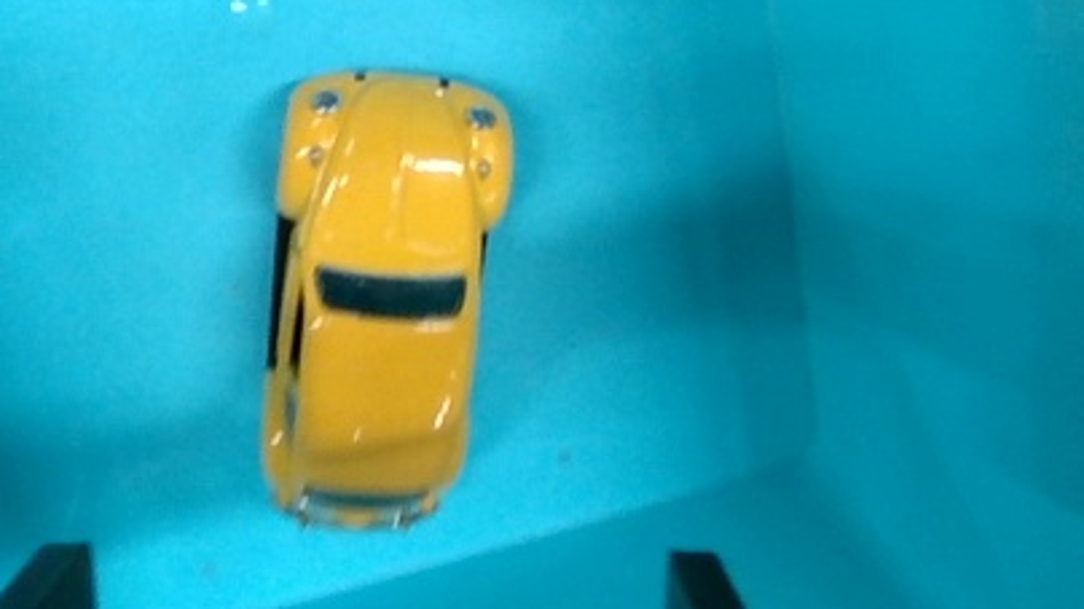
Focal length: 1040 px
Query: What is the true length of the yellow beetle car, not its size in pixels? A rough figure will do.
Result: My estimate is 10 cm.
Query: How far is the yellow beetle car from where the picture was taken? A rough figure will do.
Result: The camera is 20 cm from the yellow beetle car.
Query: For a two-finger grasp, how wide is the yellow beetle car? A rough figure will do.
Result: That'd be about 4 cm.
